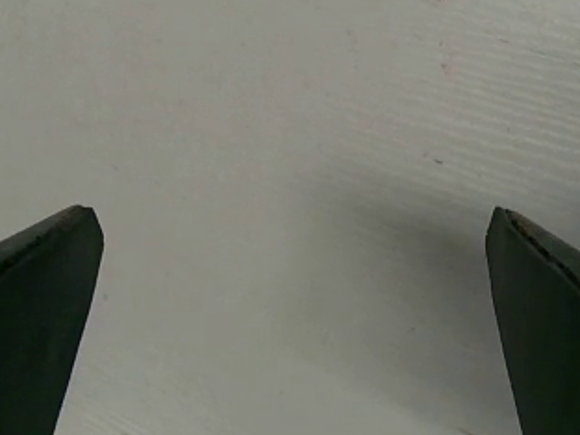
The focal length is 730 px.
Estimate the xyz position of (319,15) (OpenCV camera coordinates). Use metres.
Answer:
(0.010, -0.069, 0.243)

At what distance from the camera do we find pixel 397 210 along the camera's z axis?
0.248 metres

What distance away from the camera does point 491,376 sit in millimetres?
246

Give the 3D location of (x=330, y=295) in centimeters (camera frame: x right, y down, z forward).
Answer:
(1.5, 2.8, 27.2)

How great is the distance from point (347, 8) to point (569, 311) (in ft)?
0.521

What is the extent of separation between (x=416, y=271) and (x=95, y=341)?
17.1 cm

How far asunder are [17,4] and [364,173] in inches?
7.07

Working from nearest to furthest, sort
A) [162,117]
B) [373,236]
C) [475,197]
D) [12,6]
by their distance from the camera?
[475,197]
[373,236]
[162,117]
[12,6]

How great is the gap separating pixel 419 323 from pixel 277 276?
59 millimetres

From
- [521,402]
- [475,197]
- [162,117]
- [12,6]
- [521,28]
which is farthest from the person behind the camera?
[12,6]

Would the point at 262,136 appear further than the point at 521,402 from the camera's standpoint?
Yes

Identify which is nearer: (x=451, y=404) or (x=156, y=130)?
(x=451, y=404)

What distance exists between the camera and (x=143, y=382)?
0.340 metres

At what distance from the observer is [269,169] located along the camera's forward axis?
27.1 cm

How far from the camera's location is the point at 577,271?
107 mm

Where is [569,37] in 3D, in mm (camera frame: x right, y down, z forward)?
(81, -52, 203)

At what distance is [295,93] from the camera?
25.6cm

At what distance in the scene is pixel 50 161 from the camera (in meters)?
0.333

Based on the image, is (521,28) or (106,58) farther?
(106,58)

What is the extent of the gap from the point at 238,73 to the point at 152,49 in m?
0.042

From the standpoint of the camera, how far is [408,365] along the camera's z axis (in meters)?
0.263

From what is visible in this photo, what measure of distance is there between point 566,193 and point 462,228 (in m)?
0.036

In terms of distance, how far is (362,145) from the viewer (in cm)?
24.8
